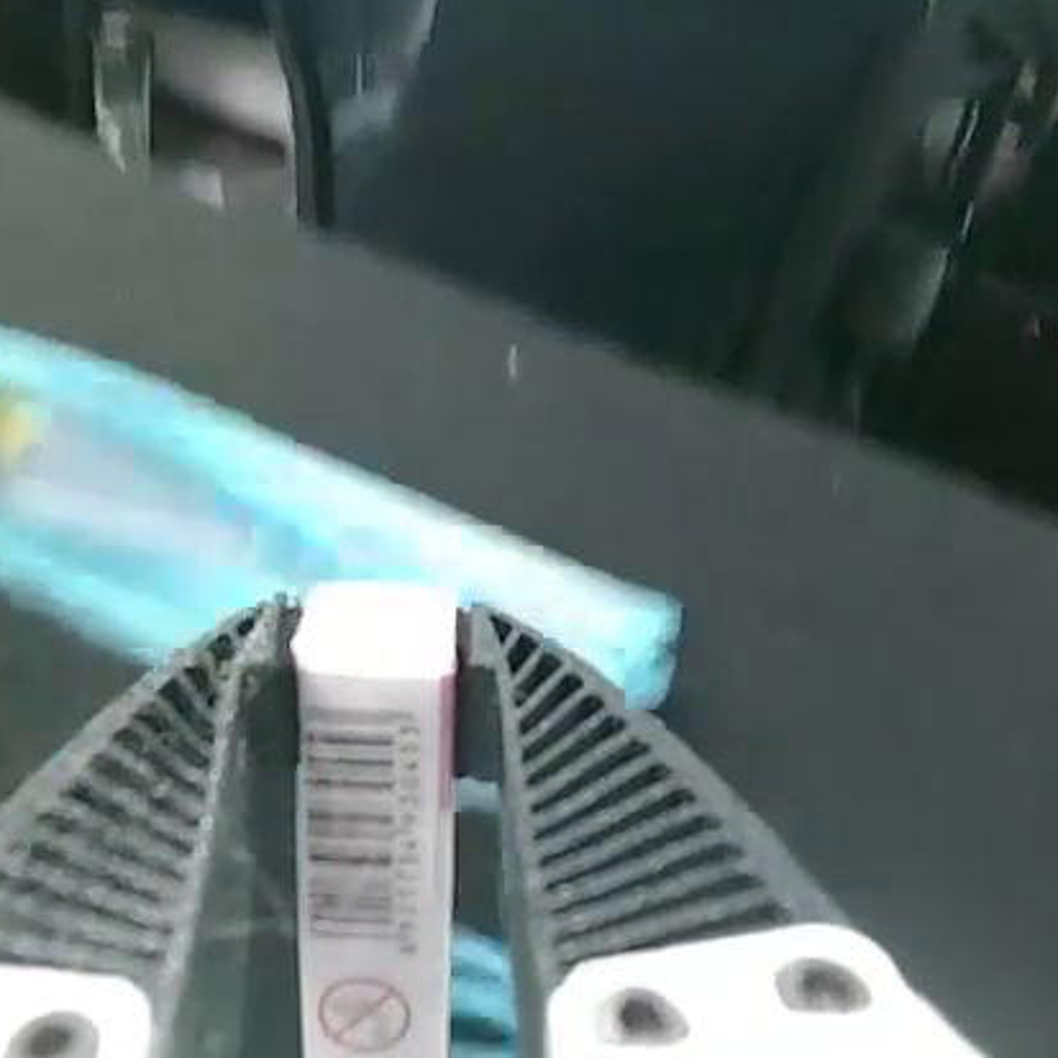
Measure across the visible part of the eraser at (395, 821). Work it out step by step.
True size ~ 1.7 cm
Edge pixels: (298, 821), (454, 821)
Apparent size = 454 - 298 = 156 px
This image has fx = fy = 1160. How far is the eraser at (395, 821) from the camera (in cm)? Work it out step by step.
Depth = focal length * true size / apparent size = 1160 * 1.7 / 156 = 12.6 cm
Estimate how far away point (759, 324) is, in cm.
70.6
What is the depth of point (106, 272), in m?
0.503
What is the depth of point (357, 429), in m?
0.423
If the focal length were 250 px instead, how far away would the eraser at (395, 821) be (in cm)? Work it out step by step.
Depth = focal length * true size / apparent size = 250 * 1.7 / 156 = 2.7 cm
